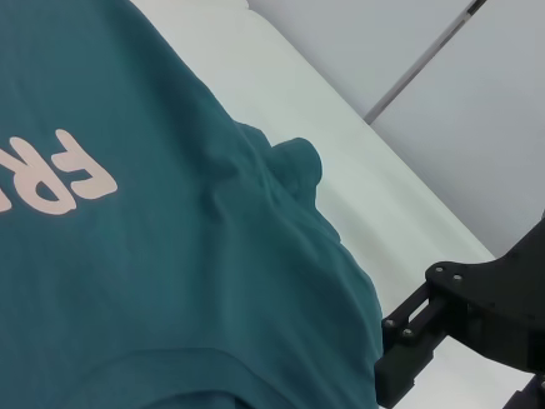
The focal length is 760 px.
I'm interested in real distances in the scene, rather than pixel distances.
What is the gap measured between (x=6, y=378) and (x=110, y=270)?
91mm

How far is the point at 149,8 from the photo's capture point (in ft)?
2.139

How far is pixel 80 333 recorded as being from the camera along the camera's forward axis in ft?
1.049

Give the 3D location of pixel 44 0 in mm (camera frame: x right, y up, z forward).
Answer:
(-152, 137, 518)

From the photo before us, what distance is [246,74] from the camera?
2.290 ft

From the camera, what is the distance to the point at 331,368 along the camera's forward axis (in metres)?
0.418

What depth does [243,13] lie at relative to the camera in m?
0.835

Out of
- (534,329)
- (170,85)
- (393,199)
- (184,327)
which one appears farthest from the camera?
(393,199)

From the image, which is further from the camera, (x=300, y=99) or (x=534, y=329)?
(x=300, y=99)

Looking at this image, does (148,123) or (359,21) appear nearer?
(148,123)

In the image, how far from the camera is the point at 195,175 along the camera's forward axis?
0.481 metres

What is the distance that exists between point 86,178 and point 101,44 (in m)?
0.158

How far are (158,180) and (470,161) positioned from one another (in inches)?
18.78

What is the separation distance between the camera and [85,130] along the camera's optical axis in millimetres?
437

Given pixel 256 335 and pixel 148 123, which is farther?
pixel 148 123

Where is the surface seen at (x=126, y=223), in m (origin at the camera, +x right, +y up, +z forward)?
(-0.076, -0.010, 0.398)

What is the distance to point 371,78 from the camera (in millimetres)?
855

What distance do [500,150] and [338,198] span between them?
0.271 m

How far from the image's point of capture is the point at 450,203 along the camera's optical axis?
851 mm

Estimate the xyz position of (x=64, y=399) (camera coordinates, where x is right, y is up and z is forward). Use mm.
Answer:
(-78, -74, 289)

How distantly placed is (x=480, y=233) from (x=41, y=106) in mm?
558

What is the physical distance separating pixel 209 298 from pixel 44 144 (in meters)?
0.117

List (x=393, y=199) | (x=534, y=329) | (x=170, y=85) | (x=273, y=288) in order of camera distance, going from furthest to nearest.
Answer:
(x=393, y=199) → (x=170, y=85) → (x=273, y=288) → (x=534, y=329)
